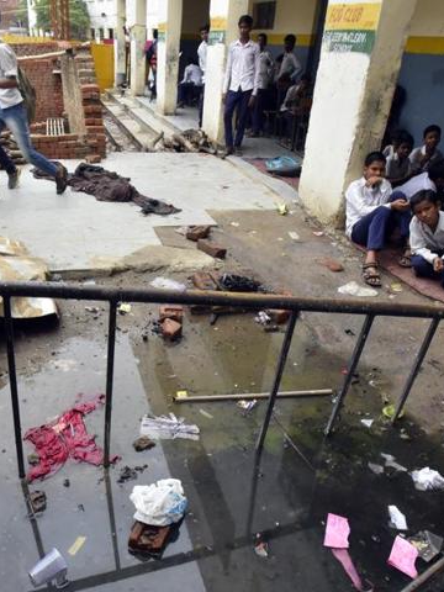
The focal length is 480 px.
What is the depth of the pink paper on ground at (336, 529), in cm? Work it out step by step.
Opposite edges: (336, 514), (336, 548)
Real size ≈ 14.9 cm
Apparent size = 548 − 514 = 34 px
Depth = focal length × real size / apparent size = 480 × 14.9 / 34 = 210.4 cm
